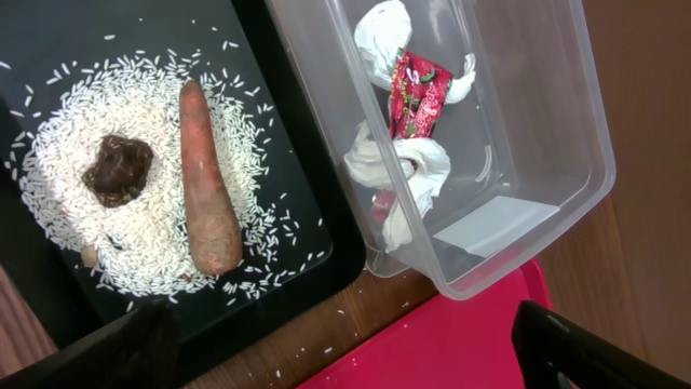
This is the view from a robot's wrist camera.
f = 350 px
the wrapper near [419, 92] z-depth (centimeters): 28
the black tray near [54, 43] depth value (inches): 8
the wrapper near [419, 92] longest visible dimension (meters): 0.07
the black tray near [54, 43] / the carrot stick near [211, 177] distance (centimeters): 12
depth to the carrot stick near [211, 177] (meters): 0.23
